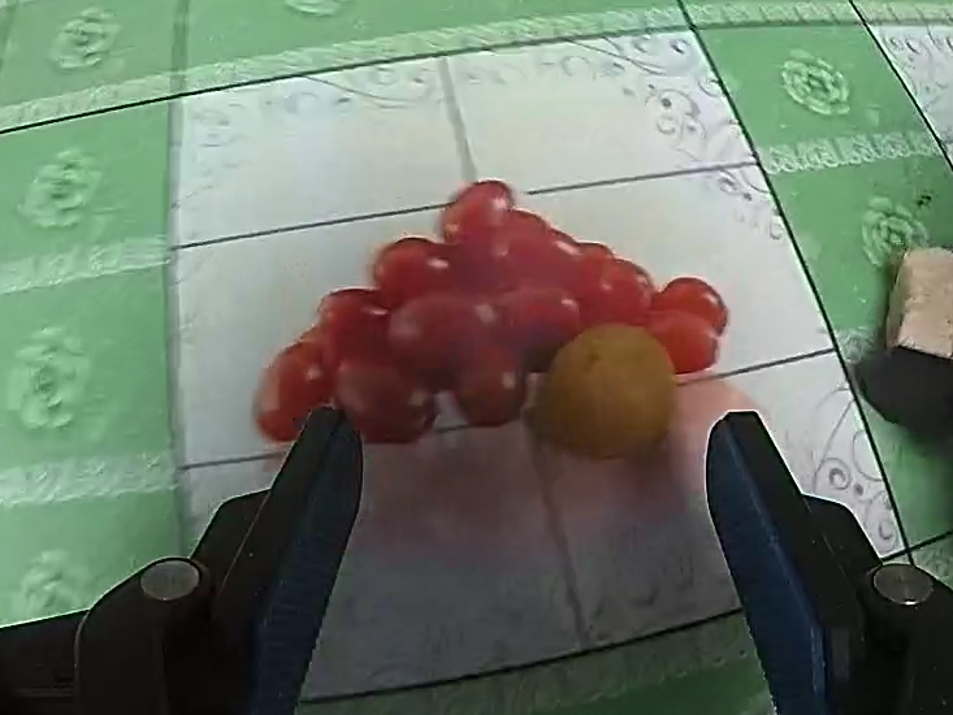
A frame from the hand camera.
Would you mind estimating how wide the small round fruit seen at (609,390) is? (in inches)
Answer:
0.9 in.
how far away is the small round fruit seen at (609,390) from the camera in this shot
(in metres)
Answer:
0.135 m.
